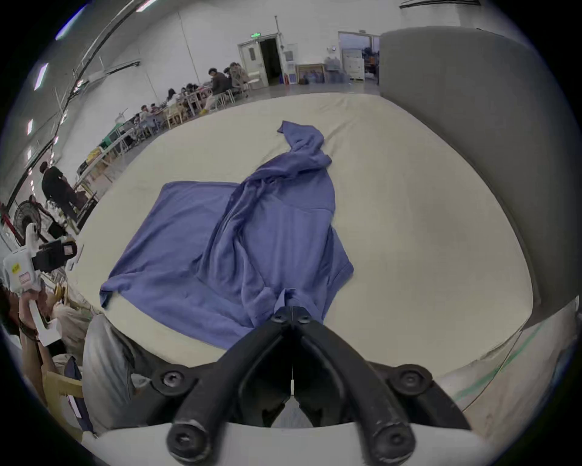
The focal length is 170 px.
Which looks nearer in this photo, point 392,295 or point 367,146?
point 392,295

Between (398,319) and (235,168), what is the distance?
0.483 m

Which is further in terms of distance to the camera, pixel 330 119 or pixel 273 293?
pixel 330 119

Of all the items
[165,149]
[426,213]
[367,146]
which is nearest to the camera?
[426,213]

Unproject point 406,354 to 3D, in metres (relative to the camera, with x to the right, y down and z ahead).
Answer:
(0.146, 0.154, 0.150)

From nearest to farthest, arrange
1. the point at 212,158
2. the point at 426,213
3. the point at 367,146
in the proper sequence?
the point at 426,213
the point at 367,146
the point at 212,158

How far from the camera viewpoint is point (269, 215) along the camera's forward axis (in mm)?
310

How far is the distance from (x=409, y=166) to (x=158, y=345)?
0.651 m

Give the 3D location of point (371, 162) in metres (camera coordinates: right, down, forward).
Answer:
(0.196, -0.173, 0.370)

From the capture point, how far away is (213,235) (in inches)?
11.45

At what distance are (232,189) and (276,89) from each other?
5.964 meters

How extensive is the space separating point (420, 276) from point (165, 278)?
42.7 cm

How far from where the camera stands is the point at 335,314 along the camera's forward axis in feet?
0.657

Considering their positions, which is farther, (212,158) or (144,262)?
(212,158)

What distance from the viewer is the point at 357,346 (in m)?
0.172

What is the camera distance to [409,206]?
0.911ft

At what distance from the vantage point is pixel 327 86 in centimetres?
391.2

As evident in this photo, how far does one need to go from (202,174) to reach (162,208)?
15.9cm

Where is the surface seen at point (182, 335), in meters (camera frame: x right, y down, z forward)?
(-0.170, 0.161, 0.204)

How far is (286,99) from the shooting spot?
0.908m

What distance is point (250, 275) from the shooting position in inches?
9.40

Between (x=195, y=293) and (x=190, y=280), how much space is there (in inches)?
1.11

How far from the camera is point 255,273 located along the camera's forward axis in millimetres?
243
